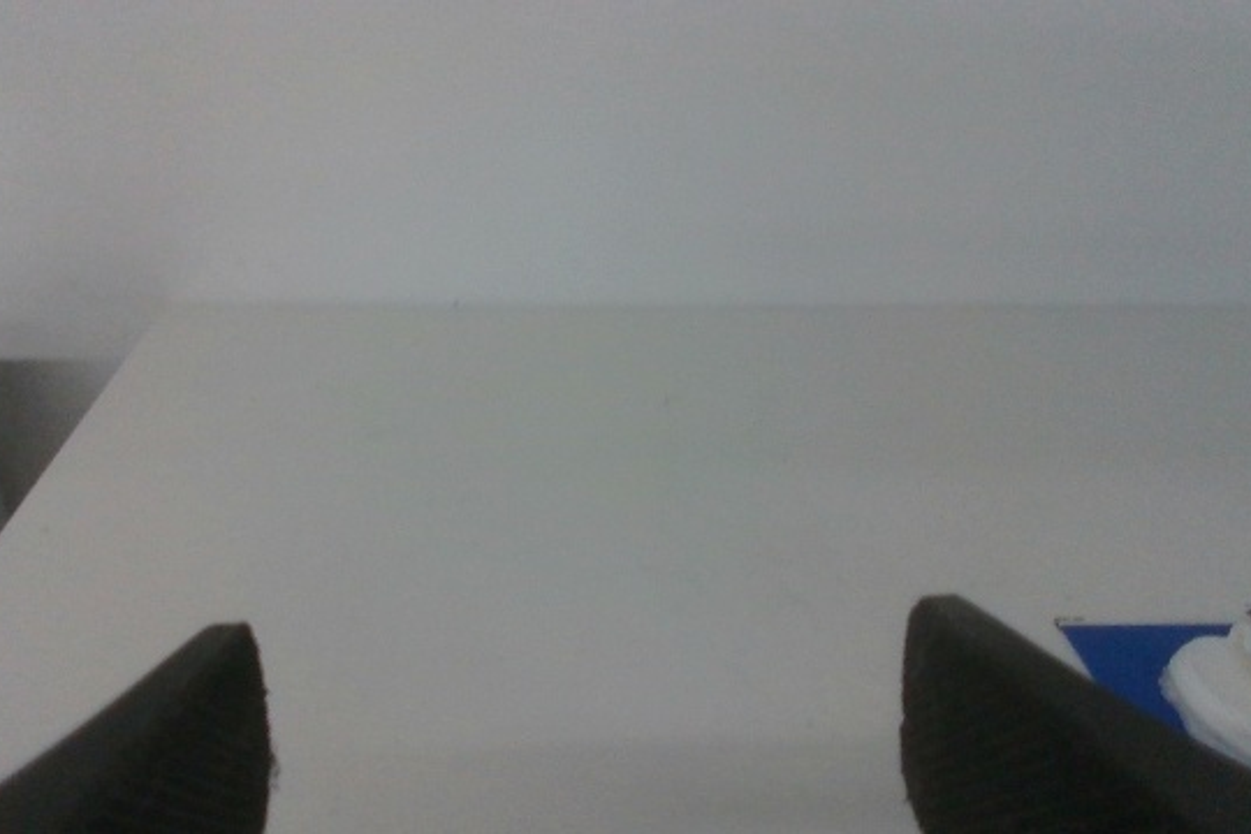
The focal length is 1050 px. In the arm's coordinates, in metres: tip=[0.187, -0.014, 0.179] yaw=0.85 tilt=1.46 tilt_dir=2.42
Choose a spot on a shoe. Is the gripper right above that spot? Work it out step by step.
Shoe: pixel (1249, 693)
Where the gripper would land: below the picture
Gap right in the picture: about 0.226 m
Gap up in the picture: about 0.169 m
Picture right, in the arm's axes = (cos(yaw), sin(yaw)) = (cos(0.85), sin(0.85)) = (0.660, 0.751)
Picture up, in the arm's axes = (-sin(yaw), cos(yaw)) = (-0.751, 0.660)
Move = gap right * picture right + gap up * picture up = 0.226 * (0.660, 0.751) + 0.169 * (-0.751, 0.660) = (0.022, 0.281) m
New position = tip + move = (0.187, -0.014) + (0.022, 0.281) = (0.209, 0.267) m
Length of the move = sqrt(0.022^2 + 0.281^2) = 0.282 m
Lined up (within 0.02 m)? 0.282 >= 0.02, so no
